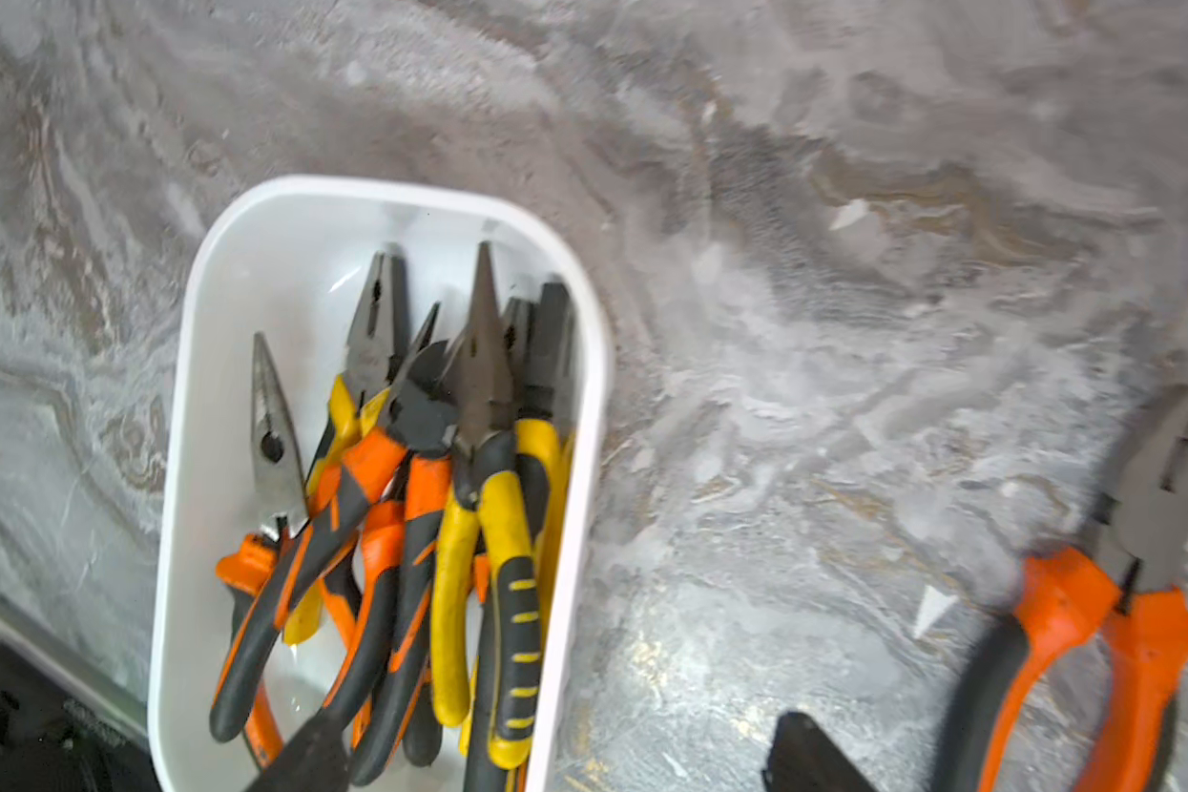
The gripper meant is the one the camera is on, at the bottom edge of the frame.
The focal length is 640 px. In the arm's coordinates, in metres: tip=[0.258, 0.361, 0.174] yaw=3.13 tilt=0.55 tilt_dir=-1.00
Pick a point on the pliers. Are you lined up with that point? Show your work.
Pliers: pixel (1105, 589)
Going straight down, the gripper lands at: (701, 524)
Gap right in the image ≈ 0.124 m
Gap up in the image ≈ -0.007 m
Image right, in the arm's axes = (cos(yaw), sin(yaw)) = (cos(3.13), sin(3.13)) = (-1.000, 0.012)
Image up, in the arm's axes = (-sin(yaw), cos(yaw)) = (-0.012, -1.000)
Move = gap right * image right + gap up * image up = 0.124 * (-1.000, 0.012) + (-0.007) * (-0.012, -1.000) = (-0.124, 0.008) m
Goal = tip + move = (0.258, 0.361) + (-0.124, 0.008) = (0.134, 0.369) m
Length of the move = sqrt((-0.124)^2 + 0.008^2) = 0.124 m
Lined up (within 0.02 m)? 0.124 >= 0.02, so no
